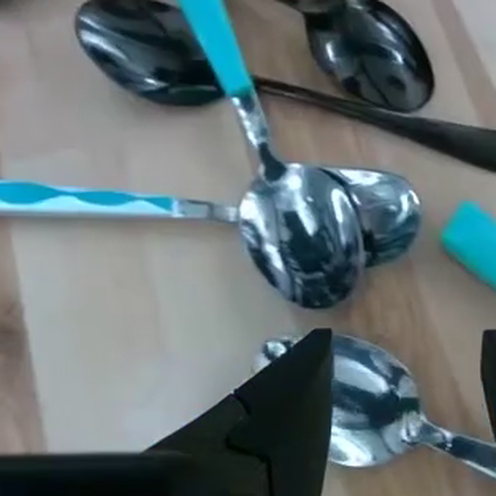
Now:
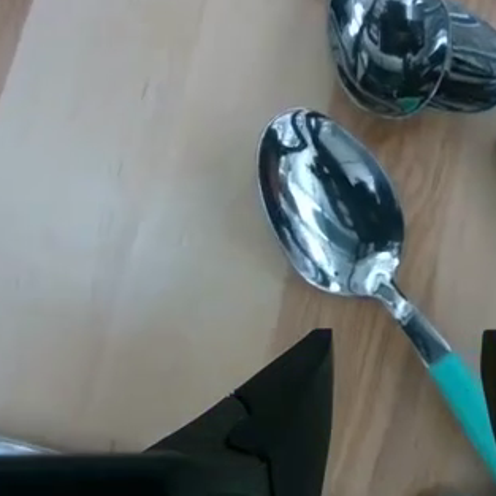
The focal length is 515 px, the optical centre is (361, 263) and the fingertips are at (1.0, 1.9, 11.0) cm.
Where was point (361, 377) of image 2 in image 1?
out of view
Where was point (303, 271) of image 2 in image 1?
[348, 462]
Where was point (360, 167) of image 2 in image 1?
[348, 362]
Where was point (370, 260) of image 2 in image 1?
[394, 424]
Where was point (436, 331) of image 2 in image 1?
[481, 440]
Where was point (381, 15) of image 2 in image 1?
[288, 243]
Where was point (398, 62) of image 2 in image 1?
[320, 274]
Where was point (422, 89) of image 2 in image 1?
[346, 281]
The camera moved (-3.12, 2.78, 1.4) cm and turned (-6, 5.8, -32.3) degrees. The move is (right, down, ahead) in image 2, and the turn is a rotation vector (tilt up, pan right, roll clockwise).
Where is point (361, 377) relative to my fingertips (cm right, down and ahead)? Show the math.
Same point in image 1: out of view, so can't triangulate
Depth ≈ 15.8 cm
Right of the camera = (x - centre x) * depth / focal length = (361 - 361) * 15.8 / 515 = 0.0 cm
Down from the camera = (y - centre y) * depth / focal length = (377 - 263) * 15.8 / 515 = 3.5 cm
From the fingertips = (right, down, depth) - fingertips = (0.0, 3.5, 15.8) - (1.0, 1.9, 11.0) = (-1.0, 1.6, 4.8) cm
Would the fingertips close on that exact spot? no
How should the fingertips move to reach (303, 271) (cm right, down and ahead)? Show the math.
Same point in image 1: (348, 462)
Lens distortion: small
With the camera's turn undone = (348, 462) rotated by (6, -5.8, 32.3) degrees = (211, 357)
Shift in x = 211 - 303 = -92 px
Pixels from centre = 211 - 361 = -150 px
Depth = (focal length * move right - pixels from centre * move ahead) / shift = (515 * (-3.12) - (-150) * 1.4) / (-92) = (-1606.8 - (-210)) / (-92) = -1396.8 / (-92) = 15.2 cm
Right of the camera = (x - centre x) * depth / focal length = (303 - 361) * 15.2 / 515 = -1.7 cm
Down from the camera = (y - centre y) * depth / focal length = (271 - 263) * 15.2 / 515 = 0.2 cm
From the fingertips = (right, down, depth) - fingertips = (-1.7, 0.2, 15.2) - (1.0, 1.9, 11.0) = (-2.7, -1.7, 4.2) cm
Would the fingertips close on that exact spot? no
